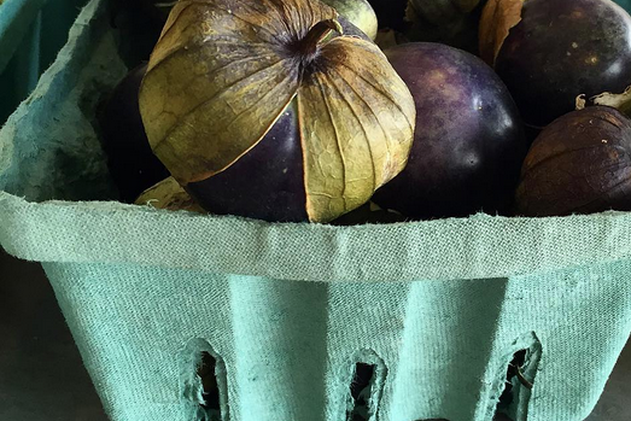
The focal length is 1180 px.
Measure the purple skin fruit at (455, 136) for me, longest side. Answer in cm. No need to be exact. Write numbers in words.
Three centimetres.
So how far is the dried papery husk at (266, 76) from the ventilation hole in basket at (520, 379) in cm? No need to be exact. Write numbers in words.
Nine centimetres.
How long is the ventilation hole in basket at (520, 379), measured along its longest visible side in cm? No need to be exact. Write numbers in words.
Two centimetres.
